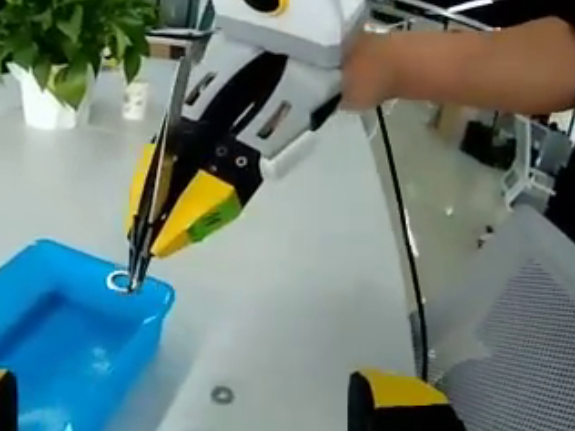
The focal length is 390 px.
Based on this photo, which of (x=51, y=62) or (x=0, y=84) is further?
(x=0, y=84)

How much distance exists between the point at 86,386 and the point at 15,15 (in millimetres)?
583

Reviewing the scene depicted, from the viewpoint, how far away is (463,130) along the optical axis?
15.837ft

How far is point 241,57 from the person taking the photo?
20.5 cm

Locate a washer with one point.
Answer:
(121, 284)

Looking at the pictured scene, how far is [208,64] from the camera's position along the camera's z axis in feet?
0.677

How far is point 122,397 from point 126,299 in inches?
3.02

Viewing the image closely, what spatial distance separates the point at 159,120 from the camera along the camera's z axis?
75.1 cm

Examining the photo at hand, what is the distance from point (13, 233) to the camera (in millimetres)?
320

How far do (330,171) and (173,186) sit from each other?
0.530m

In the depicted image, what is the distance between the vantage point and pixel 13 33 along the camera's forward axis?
0.448 meters

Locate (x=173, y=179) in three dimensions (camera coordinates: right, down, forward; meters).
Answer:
(-0.058, -0.019, 0.189)

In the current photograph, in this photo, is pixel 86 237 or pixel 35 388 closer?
pixel 35 388

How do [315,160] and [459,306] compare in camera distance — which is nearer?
[459,306]

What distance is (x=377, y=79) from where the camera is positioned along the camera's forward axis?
0.755 ft

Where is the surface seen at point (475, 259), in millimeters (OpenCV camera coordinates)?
(192, 43, 352)

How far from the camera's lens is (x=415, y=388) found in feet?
0.327

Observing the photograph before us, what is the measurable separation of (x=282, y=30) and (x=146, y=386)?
0.771ft
